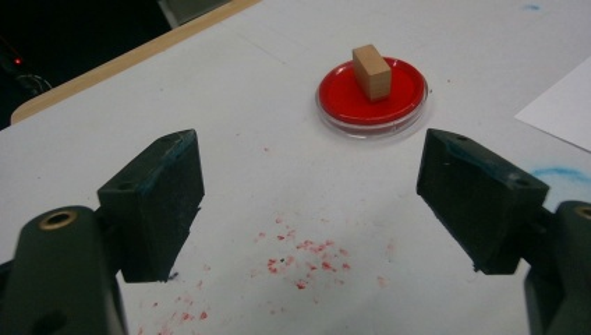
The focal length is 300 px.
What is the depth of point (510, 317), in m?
0.13
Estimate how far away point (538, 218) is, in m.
0.07
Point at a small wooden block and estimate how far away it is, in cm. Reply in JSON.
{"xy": [372, 69], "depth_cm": 19.8}
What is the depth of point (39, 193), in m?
0.24
